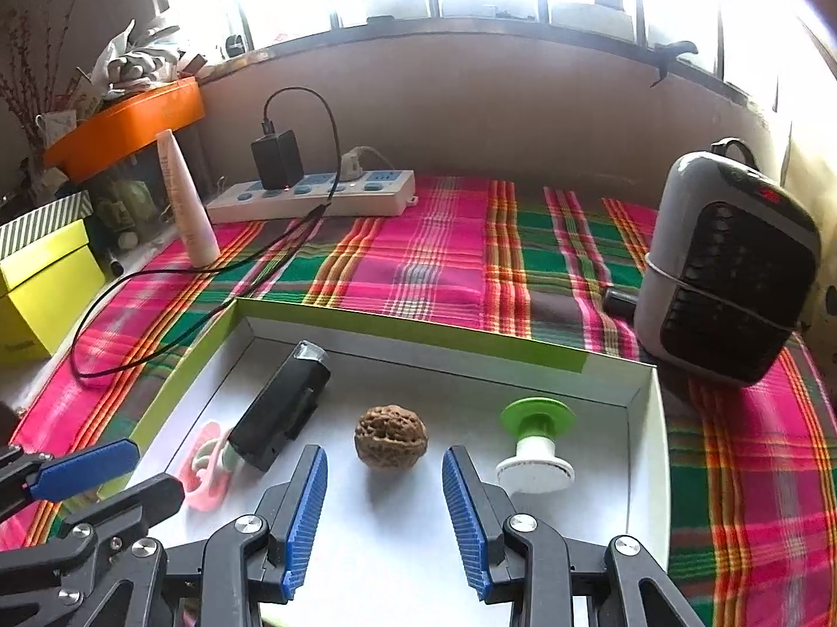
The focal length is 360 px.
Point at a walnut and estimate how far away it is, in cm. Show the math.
Pixel: (391, 438)
Endpoints: (354, 437), (427, 437)
Apparent span = 427 - 354 = 73 px
Actual span ≈ 3.1 cm
Depth = focal length * actual span / apparent span = 360 * 3.1 / 73 = 15.3 cm
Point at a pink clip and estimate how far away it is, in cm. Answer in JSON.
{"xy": [203, 470], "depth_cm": 15.1}
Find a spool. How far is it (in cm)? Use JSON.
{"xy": [536, 449], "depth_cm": 12.7}
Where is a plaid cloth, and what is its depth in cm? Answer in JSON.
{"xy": [443, 254], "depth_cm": 27.7}
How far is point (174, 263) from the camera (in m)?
0.341
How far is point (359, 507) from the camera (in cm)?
15.1
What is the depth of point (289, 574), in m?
0.068
